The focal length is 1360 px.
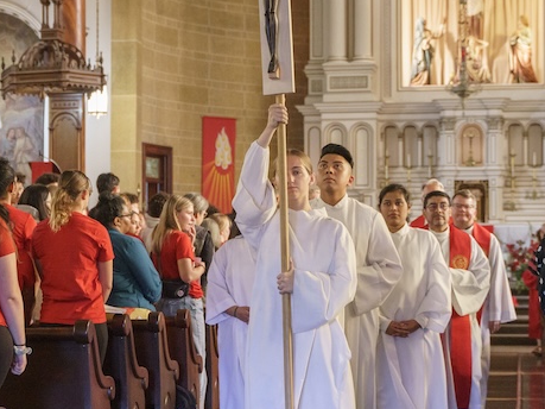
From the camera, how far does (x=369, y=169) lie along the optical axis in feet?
63.9

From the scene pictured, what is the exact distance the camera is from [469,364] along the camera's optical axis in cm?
947

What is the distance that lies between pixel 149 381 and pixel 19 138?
1089cm

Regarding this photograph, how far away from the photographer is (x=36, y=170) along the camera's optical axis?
16.4 meters

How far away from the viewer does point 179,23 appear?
19.5 meters

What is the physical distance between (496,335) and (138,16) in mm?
6307

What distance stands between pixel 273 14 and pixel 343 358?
4.96ft

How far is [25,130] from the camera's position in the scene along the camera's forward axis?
18592 mm

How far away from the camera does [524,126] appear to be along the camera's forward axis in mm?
19746

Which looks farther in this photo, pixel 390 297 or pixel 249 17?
pixel 249 17

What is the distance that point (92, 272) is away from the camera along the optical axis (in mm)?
7390

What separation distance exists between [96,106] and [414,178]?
5.17 metres

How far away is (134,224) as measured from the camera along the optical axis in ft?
28.7

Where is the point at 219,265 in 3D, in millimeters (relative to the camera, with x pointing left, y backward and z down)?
(296, -7491, 337)

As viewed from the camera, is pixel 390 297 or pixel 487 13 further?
pixel 487 13

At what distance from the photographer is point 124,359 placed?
24.8 ft

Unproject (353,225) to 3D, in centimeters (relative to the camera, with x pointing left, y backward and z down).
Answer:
(-42, -712, 11)

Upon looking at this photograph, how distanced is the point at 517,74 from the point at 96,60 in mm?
6582

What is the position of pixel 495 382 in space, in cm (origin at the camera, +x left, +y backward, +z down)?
(-218, -1344, 174)

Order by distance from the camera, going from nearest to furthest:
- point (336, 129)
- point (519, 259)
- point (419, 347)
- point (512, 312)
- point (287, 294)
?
point (287, 294) < point (419, 347) < point (512, 312) < point (519, 259) < point (336, 129)

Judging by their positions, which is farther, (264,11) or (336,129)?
(336,129)

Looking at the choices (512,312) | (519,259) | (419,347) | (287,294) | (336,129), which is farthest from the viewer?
(336,129)

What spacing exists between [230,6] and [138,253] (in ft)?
41.0
